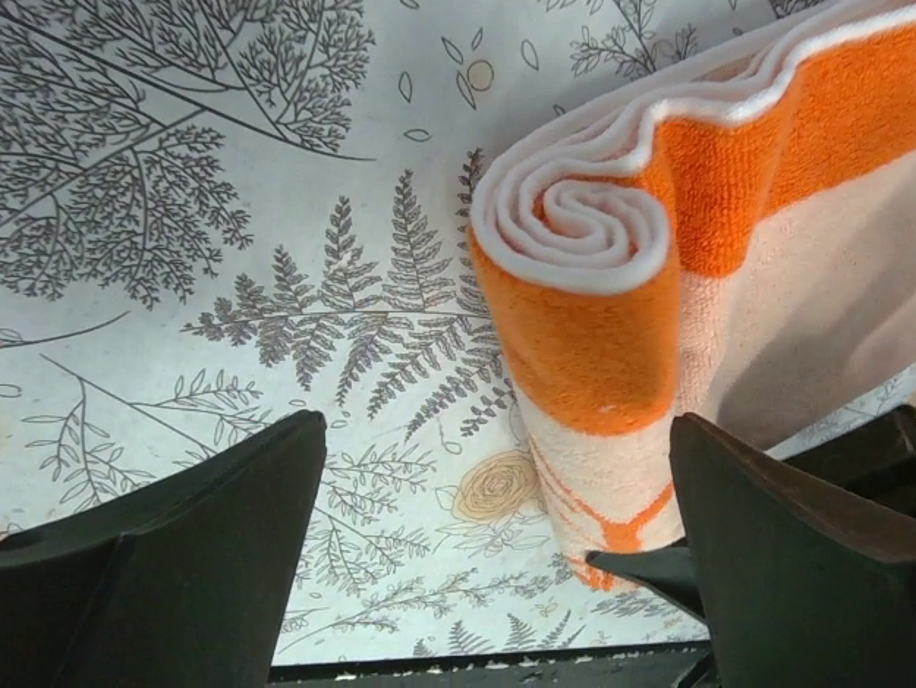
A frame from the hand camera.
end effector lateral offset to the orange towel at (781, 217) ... 9.2 centimeters to the right
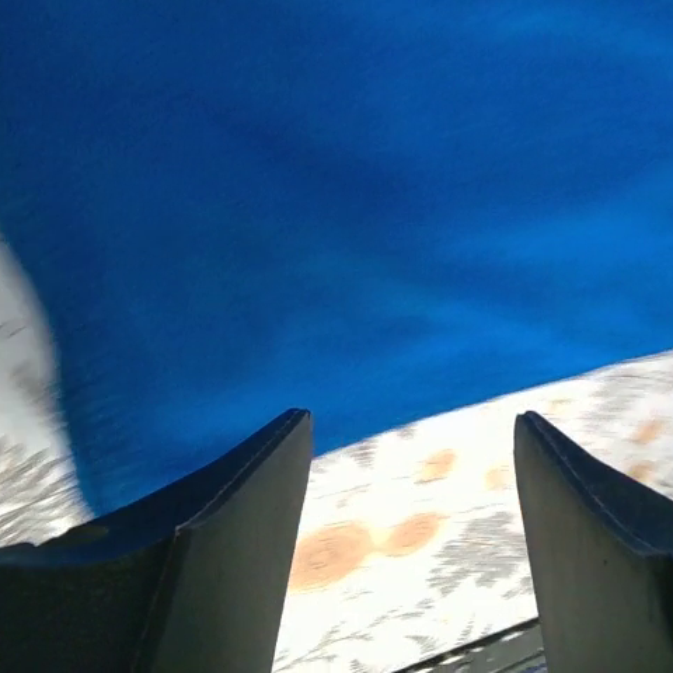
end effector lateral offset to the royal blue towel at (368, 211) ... 1.2 centimeters to the left
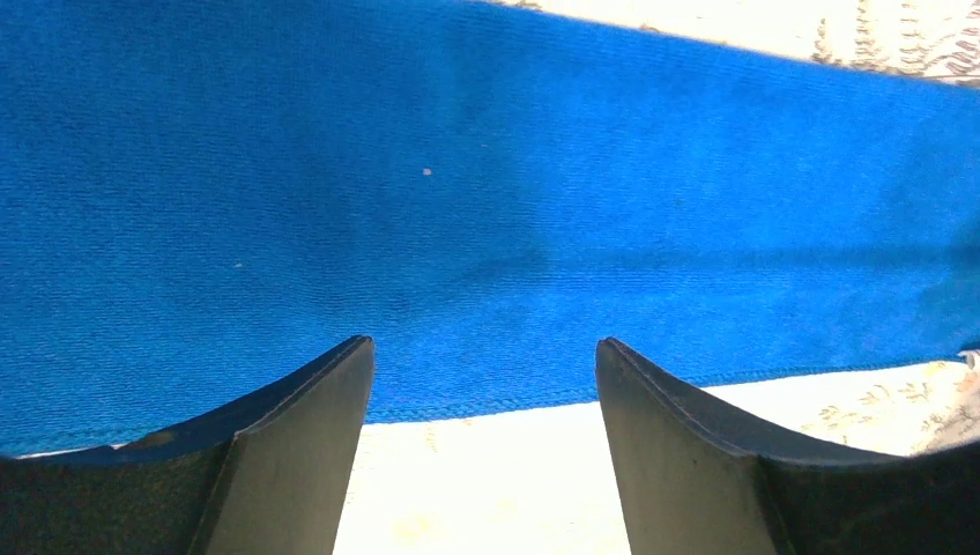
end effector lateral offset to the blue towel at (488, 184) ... 0.1 centimeters to the right
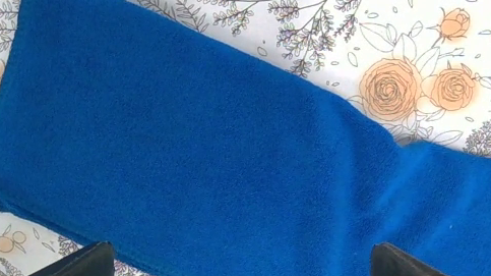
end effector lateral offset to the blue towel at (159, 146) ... 5.4 centimeters to the left
